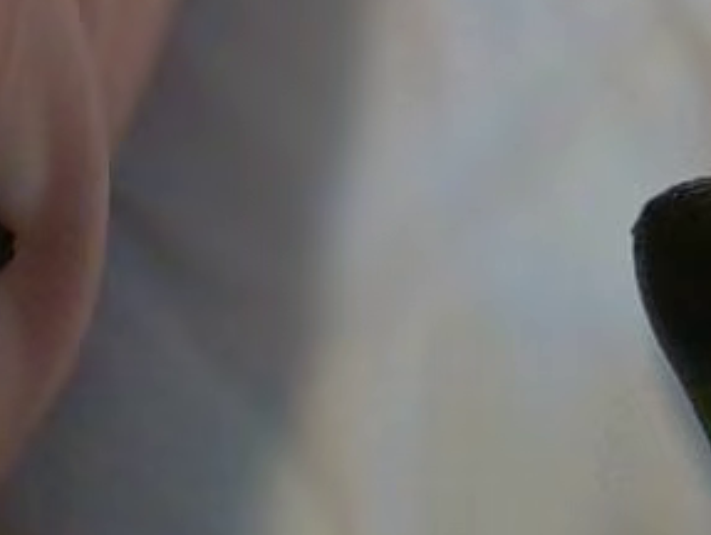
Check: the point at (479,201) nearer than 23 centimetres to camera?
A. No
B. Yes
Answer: B
